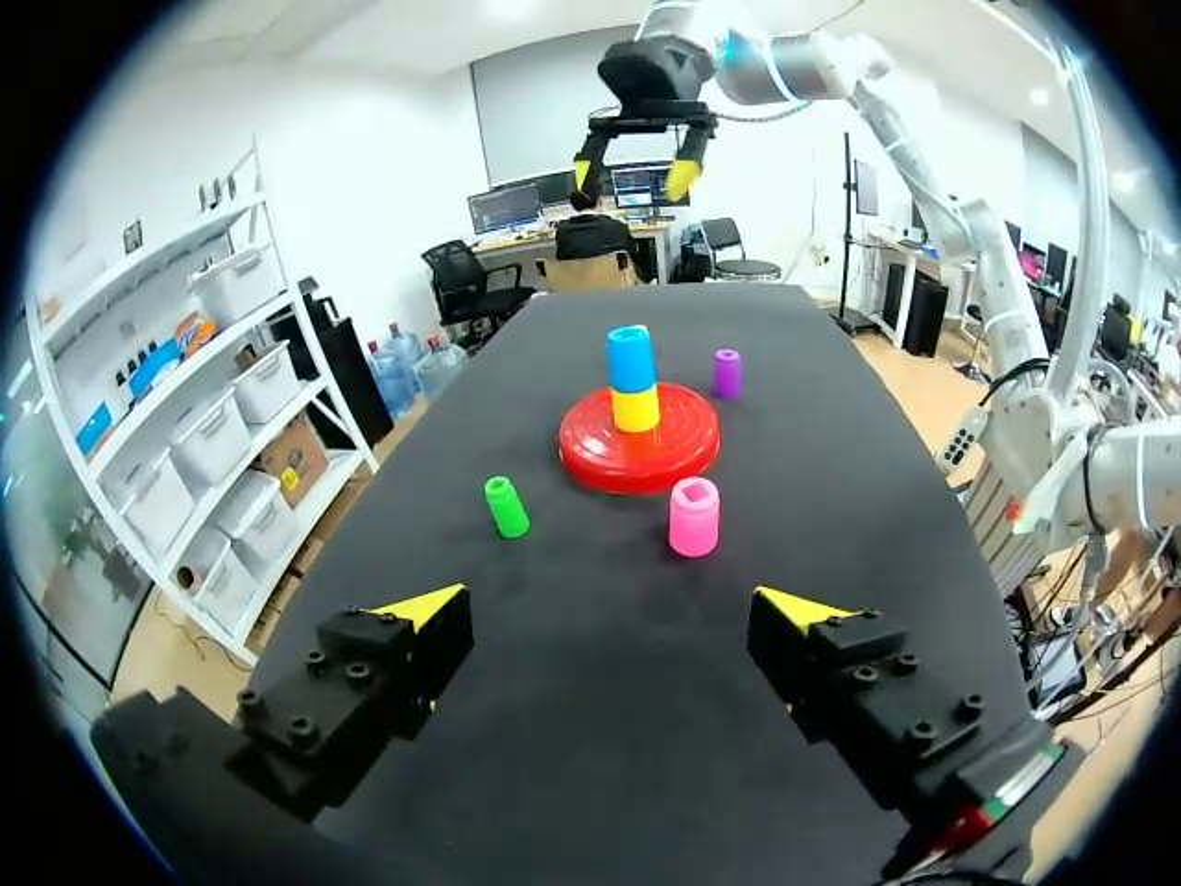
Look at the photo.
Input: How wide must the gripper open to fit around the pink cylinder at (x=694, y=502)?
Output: 3.6 centimetres
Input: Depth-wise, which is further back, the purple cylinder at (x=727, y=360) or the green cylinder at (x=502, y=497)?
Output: Farther: the purple cylinder
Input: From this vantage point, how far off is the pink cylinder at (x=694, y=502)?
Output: Maybe 27.3 centimetres.
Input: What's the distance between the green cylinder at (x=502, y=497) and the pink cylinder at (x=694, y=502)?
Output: Roughly 15.7 centimetres.
